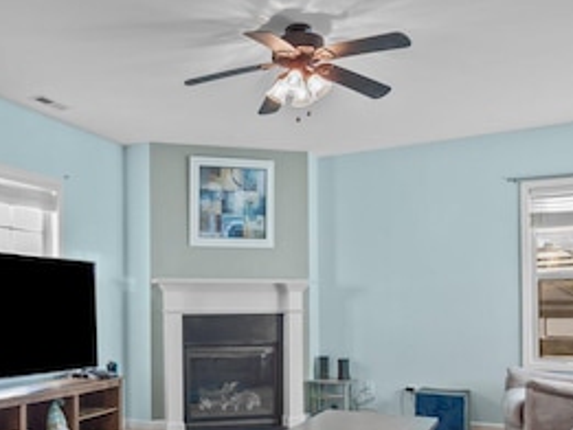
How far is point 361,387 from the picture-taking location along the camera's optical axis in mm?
6272

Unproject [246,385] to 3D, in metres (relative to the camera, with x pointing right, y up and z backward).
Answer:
(-0.38, -1.60, -5.91)

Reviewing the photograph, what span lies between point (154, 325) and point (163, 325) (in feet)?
0.30

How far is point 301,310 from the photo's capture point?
6152mm

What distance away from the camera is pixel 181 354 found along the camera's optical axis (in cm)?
559

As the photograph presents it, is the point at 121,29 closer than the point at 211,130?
Yes

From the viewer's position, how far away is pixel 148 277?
18.7ft

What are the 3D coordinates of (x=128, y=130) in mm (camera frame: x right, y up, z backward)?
(-1374, 707, -5540)

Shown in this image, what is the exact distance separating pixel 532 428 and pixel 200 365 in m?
2.67

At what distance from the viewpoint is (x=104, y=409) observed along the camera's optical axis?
4.84m

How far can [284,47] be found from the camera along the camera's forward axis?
335 centimetres

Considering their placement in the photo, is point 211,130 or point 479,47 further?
point 211,130

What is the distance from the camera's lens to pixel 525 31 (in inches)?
160

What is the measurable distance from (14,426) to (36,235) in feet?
5.24

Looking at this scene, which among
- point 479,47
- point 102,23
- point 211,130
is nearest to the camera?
point 102,23

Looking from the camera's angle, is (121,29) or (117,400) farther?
(117,400)

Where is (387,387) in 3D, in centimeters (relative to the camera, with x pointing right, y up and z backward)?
(94, -169, -635)

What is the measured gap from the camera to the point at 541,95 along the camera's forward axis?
5.25 meters

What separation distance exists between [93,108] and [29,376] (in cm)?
208

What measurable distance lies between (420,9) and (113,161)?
10.4 feet

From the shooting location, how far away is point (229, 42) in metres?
3.91

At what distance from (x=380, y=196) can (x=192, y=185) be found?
187 cm

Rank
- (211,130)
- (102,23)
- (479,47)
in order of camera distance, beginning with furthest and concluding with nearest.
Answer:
(211,130) > (479,47) > (102,23)
